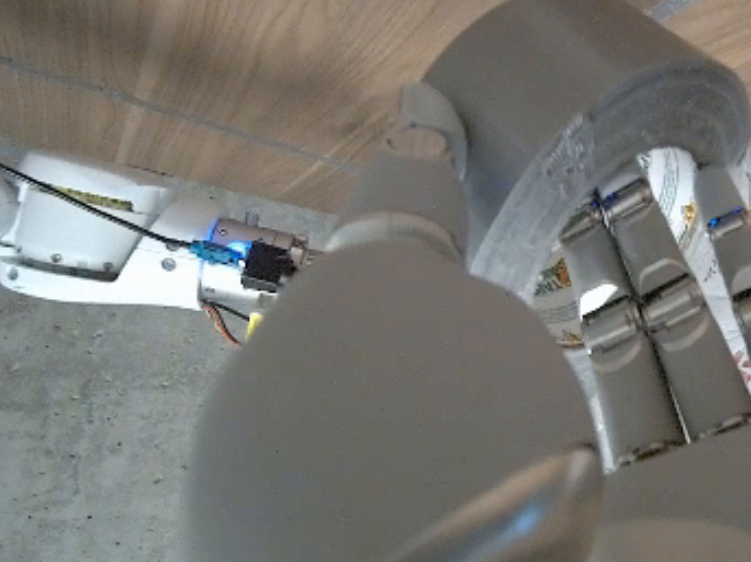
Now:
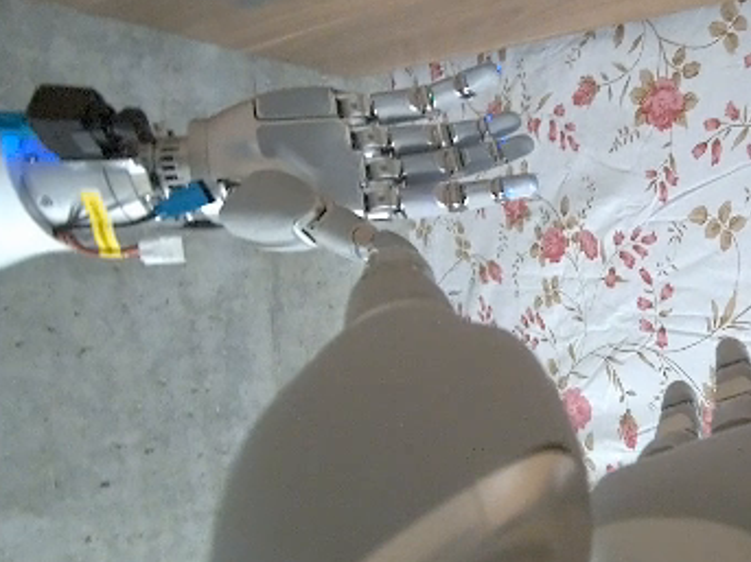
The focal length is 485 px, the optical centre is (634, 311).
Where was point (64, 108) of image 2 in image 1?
moved
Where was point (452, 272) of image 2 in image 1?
hidden
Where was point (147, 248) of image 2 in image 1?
moved
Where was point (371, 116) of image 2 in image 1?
moved
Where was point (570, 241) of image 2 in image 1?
hidden
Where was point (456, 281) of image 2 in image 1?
hidden
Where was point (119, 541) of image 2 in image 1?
out of view
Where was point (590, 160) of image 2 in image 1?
hidden
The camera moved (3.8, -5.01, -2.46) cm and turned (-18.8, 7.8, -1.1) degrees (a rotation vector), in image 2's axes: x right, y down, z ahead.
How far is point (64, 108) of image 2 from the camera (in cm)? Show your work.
In image 1: it moved, so can't triangulate
Estimated depth ≈ 23.3 cm
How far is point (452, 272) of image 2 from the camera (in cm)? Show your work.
In image 1: hidden, so can't triangulate
Estimated depth ≈ 83.1 cm
